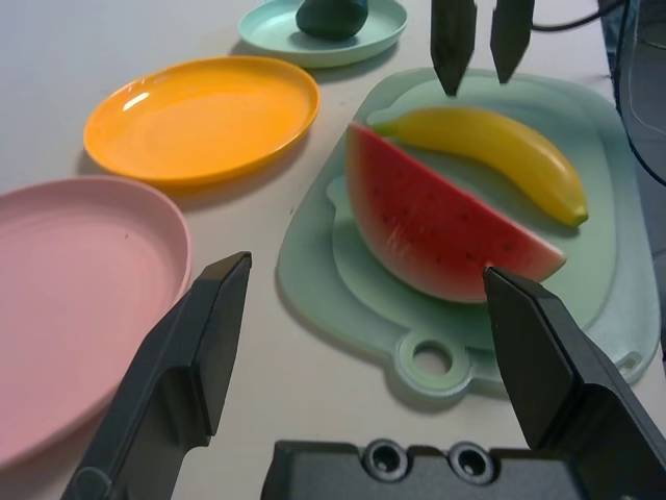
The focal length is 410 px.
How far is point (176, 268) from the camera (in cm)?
25.0
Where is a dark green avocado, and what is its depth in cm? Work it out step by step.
Location: (331, 16)
Edge pixels: (296, 20), (364, 20)
Size in pixels = 364 - 296 = 68 px
True size ≈ 8.2 cm
Distance from the camera = focal length * true size / size in pixels = 410 * 8.2 / 68 = 49.4 cm
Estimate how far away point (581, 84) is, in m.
0.38
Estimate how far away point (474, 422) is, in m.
0.19
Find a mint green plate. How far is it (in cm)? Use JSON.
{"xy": [364, 31], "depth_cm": 49.1}
